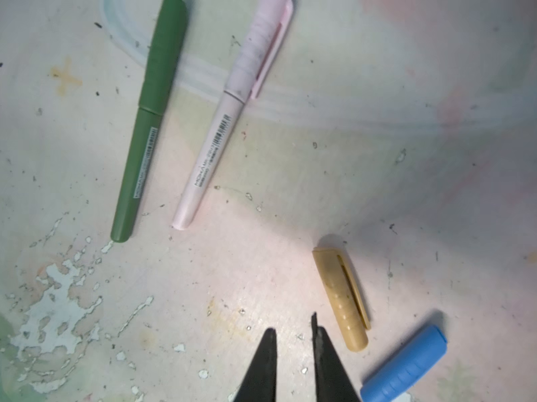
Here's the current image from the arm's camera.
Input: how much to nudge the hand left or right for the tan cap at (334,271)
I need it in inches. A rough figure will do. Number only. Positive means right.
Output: +1
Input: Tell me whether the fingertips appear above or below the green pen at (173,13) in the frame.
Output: below
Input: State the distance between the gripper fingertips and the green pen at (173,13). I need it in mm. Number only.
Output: 167
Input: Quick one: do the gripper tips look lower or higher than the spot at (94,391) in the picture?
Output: higher
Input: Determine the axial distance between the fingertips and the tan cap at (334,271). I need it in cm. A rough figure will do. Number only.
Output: 4
